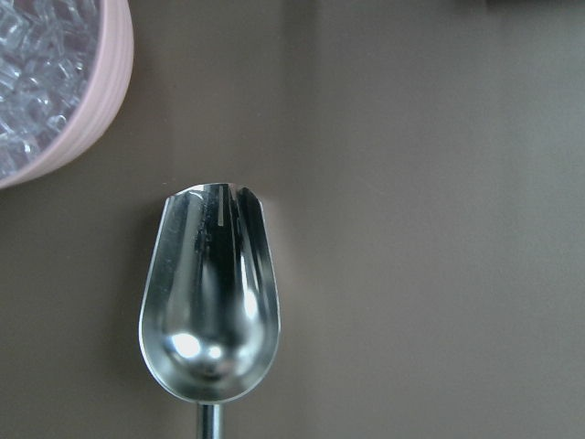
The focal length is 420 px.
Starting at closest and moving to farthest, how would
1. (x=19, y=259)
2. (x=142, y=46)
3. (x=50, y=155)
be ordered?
(x=50, y=155) < (x=142, y=46) < (x=19, y=259)

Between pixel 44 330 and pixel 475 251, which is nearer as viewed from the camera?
pixel 475 251

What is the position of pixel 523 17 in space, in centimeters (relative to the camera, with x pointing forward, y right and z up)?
(29.0, 15.8, 13.8)

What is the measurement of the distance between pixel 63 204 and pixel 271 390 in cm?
21.8

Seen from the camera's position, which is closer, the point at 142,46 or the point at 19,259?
the point at 142,46

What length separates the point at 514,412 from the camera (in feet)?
1.010

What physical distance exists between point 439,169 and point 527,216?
70mm

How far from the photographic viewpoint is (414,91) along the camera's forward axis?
0.300 m

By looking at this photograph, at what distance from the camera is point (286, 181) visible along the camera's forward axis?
0.314m

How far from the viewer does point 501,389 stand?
30.8 cm

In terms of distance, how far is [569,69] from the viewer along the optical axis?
28.9 centimetres

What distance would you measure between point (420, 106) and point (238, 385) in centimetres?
23.1

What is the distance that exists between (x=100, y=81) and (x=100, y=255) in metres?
0.146

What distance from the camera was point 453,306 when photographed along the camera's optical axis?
30.7cm

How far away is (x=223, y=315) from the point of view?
0.995ft

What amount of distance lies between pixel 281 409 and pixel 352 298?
0.338ft

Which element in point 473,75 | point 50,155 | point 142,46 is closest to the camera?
point 50,155

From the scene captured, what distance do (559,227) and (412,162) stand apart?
112 millimetres

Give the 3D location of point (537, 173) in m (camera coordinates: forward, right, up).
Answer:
(0.295, 0.171, 0.031)

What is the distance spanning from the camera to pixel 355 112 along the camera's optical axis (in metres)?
0.306

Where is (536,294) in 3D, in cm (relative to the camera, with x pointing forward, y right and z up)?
(30.1, 17.3, -5.5)

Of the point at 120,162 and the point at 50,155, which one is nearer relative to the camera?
the point at 50,155

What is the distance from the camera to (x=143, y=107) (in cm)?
32.2
